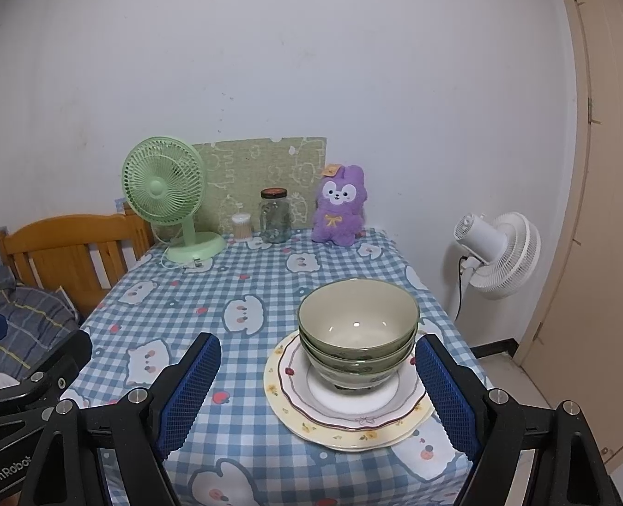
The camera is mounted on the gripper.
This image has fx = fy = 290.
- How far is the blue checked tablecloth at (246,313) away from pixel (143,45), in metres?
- Somewhere around 0.830 m.
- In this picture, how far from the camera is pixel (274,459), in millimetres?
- Roughly 245 mm.
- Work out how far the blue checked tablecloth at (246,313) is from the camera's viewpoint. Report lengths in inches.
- Its depth is about 19.4 in.
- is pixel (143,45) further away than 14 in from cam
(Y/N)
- Y.
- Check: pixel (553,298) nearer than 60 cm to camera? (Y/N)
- N.
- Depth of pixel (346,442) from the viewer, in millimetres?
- It's about 228 mm away.
